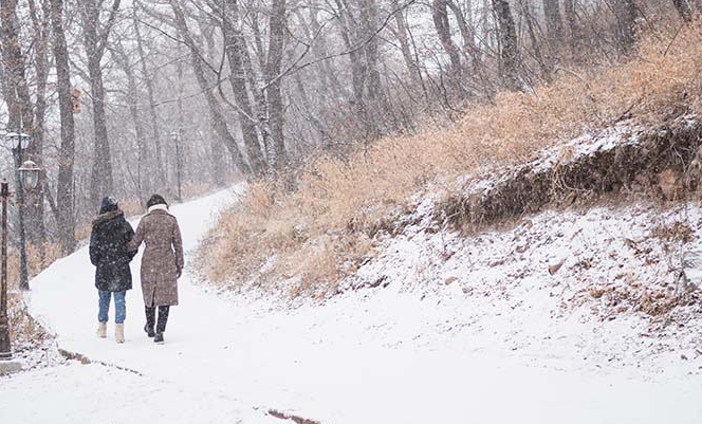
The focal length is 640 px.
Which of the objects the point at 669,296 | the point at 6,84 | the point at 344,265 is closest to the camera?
the point at 669,296

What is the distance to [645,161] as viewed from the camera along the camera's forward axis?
19.9ft

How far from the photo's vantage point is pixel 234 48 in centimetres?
1564

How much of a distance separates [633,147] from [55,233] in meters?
25.3

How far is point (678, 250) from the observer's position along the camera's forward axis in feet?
17.0

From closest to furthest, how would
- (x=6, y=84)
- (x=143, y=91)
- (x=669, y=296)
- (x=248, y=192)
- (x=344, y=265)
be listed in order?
(x=669, y=296) → (x=344, y=265) → (x=248, y=192) → (x=6, y=84) → (x=143, y=91)

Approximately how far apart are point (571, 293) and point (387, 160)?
5419 mm

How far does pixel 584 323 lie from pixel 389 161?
18.8 feet

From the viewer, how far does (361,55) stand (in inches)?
669

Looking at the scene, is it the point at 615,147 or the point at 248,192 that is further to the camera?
the point at 248,192

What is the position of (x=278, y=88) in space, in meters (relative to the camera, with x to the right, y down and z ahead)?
(-1.77, -3.02, 15.62)

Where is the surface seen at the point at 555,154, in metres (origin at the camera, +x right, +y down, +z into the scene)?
(2.21, -0.62, 7.02)

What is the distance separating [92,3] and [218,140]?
18610mm

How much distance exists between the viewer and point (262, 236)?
12.4 metres

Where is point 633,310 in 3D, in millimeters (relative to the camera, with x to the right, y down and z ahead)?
(2186, 759, 5054)

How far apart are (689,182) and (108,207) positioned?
6679 millimetres

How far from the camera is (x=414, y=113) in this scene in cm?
1309

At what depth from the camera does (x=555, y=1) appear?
13.0m

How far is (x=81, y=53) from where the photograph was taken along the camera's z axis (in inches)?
1094

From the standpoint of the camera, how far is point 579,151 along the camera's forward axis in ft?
21.9

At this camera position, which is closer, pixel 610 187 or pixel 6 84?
pixel 610 187

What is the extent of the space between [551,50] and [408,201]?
3685 mm

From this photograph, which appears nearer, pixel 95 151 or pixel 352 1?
pixel 352 1
